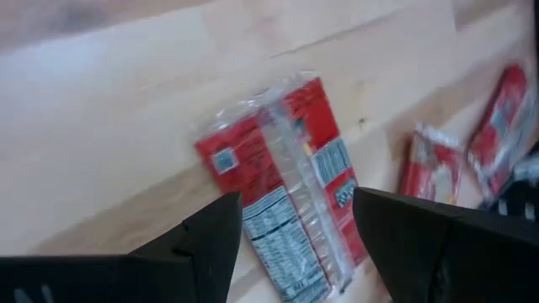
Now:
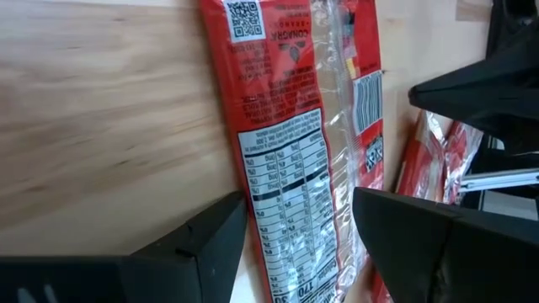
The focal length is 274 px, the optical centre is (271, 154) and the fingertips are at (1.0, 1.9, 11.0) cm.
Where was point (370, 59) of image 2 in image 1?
[327, 133]
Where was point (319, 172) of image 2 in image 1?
[290, 220]
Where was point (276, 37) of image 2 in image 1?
[244, 161]
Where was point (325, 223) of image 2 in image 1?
[302, 247]
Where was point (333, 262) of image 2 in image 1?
[317, 268]
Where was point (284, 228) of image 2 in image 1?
[272, 253]
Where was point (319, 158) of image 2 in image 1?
[288, 212]
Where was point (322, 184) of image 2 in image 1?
[294, 226]
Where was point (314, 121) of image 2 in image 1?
[280, 193]
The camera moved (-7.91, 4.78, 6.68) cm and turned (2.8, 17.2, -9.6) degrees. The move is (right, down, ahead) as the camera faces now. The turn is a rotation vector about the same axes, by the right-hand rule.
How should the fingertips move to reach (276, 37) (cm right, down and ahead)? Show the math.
Match in image 1: (244, 161)
Lens distortion: small
Without the rotation = (244, 161) rotated by (-2.8, -17.2, 9.6) degrees = (154, 163)
Parallax in y = 163 - 37 = 126 px
Pixels from centre = 163 - 154 = 9 px
Depth = (focal length * move down - pixels from centre * move ahead) / parallax = (274 * 4.78 - 9 * 6.68) / 126 = (1309.72 - 60.12) / 126 = 1249.6 / 126 = 9.9 cm
Right of the camera = (x - centre x) * depth / focal length = (276 - 271) * 9.9 / 274 = 0.2 cm
Down from the camera = (y - centre y) * depth / focal length = (37 - 154) * 9.9 / 274 = -4.2 cm
Offset = (right, down, depth) - fingertips = (0.2, -4.2, 9.9) - (1.0, 1.9, 11.0) = (-0.8, -6.1, -1.1) cm
Between the fingers? no
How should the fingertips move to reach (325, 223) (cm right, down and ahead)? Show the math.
Match in image 1: (302, 247)
Lens distortion: small
Without the rotation = (302, 247) rotated by (-2.8, -17.2, 9.6) degrees = (201, 261)
Parallax in x = 201 - 325 = -124 px
Pixels from centre = 201 - 271 = -70 px
Depth = (focal length * move right - pixels from centre * move ahead) / parallax = (274 * (-7.91) - (-70) * 6.68) / (-124) = (-2167.34 - (-467.6)) / (-124) = -1699.74 / (-124) = 13.7 cm
Right of the camera = (x - centre x) * depth / focal length = (325 - 271) * 13.7 / 274 = 2.7 cm
Down from the camera = (y - centre y) * depth / focal length = (223 - 154) * 13.7 / 274 = 3.4 cm
Offset = (right, down, depth) - fingertips = (2.7, 3.4, 13.7) - (1.0, 1.9, 11.0) = (1.7, 1.5, 2.7) cm
Between the fingers? no
